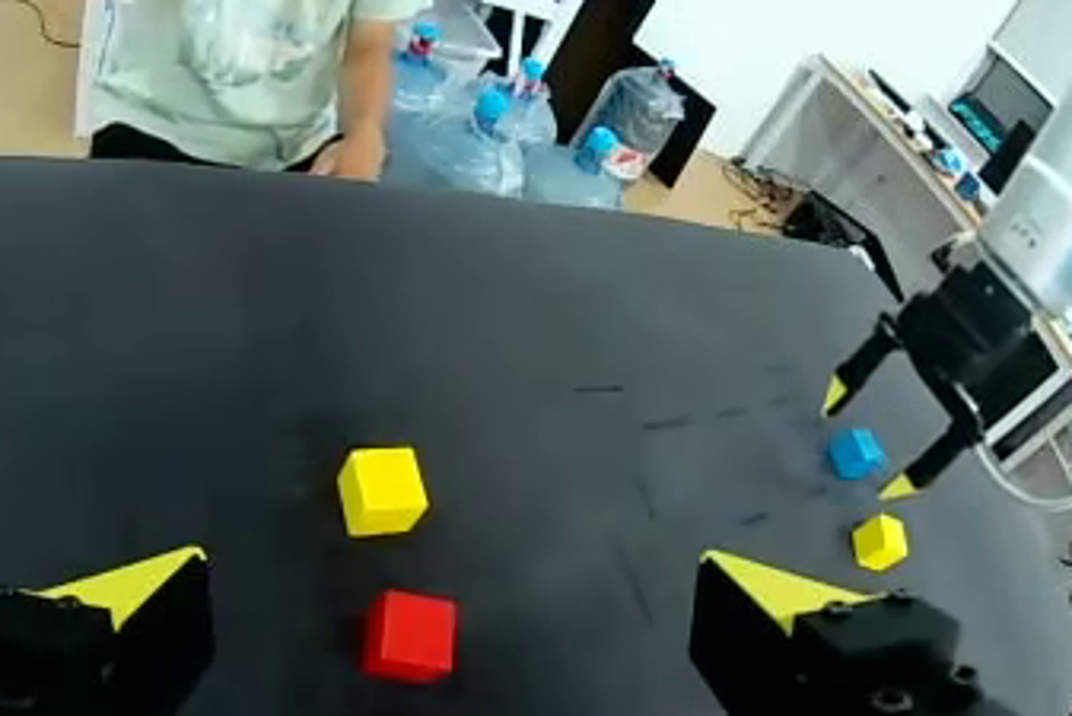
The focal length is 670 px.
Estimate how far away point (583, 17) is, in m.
1.803
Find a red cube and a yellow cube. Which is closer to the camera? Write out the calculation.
Red cube: at (408, 634), depth ≈ 24.5 cm
Yellow cube: at (380, 485), depth ≈ 28.5 cm
Compare the depths: 24.5 < 28.5
Closer to the camera: red cube
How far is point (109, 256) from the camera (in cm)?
34.1
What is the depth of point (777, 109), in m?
2.731
